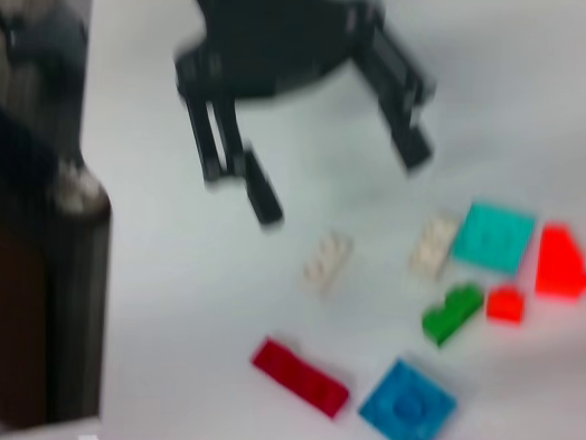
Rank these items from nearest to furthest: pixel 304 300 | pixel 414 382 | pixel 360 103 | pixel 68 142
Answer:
1. pixel 414 382
2. pixel 304 300
3. pixel 360 103
4. pixel 68 142

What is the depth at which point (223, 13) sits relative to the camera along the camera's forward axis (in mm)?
245

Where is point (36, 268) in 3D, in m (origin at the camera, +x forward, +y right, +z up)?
(1.315, -0.488, -0.091)

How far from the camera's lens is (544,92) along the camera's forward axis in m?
0.361

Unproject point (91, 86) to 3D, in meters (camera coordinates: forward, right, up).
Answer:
(0.454, -0.134, 0.089)

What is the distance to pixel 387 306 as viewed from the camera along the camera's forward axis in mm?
323

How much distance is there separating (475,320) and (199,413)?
0.135 metres

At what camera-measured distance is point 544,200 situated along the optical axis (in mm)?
330

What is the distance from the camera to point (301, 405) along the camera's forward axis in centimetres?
31.0

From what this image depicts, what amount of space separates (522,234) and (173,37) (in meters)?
0.269

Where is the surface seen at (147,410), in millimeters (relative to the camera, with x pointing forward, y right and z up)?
(328, -69, -90)

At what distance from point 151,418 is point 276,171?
14.4 cm

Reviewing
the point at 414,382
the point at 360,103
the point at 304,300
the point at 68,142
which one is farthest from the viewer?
the point at 68,142

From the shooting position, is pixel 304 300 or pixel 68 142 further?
pixel 68 142

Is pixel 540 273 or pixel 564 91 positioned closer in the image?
pixel 540 273

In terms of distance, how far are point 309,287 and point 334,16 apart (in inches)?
5.76

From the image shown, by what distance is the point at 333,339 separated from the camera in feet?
1.055

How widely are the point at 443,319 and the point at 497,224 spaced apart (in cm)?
5.6

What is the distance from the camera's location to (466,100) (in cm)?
37.1

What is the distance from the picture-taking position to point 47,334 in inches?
51.49

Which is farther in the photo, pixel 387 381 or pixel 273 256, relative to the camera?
pixel 273 256

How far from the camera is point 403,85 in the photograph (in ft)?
0.783

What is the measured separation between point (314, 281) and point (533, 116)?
0.145m
